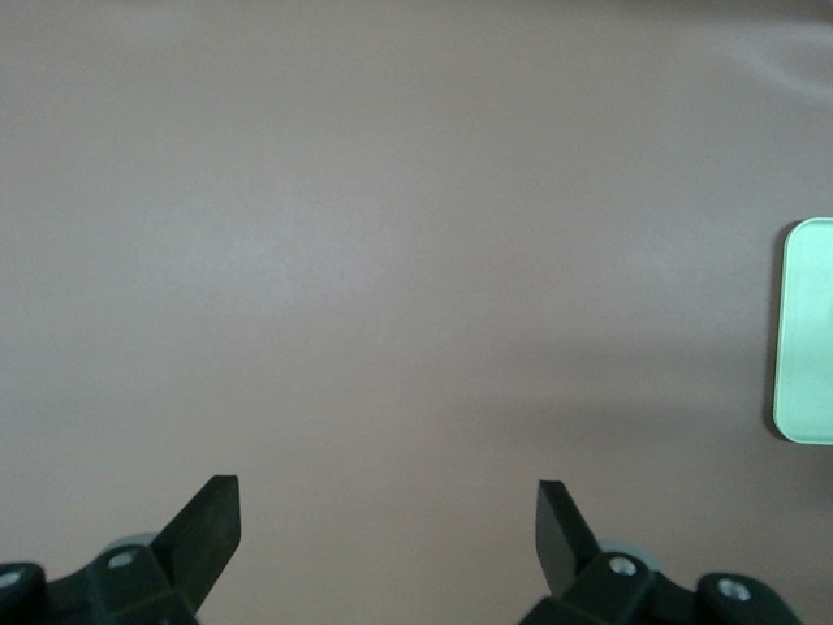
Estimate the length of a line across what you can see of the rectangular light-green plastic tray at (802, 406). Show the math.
Real size ≈ 26.0 cm
Edges: (803, 222), (803, 442)
Apparent size = 442 − 222 = 220 px
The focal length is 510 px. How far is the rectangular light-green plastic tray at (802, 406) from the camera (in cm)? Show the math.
Distance = focal length × real size / apparent size = 510 × 26.0 / 220 = 60.3 cm
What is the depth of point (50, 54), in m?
0.620
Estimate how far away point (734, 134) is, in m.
0.592
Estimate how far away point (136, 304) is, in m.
0.627
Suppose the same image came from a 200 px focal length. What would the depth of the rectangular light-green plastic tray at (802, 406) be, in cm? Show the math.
Distance = focal length × real size / apparent size = 200 × 26.0 / 220 = 23.6 cm
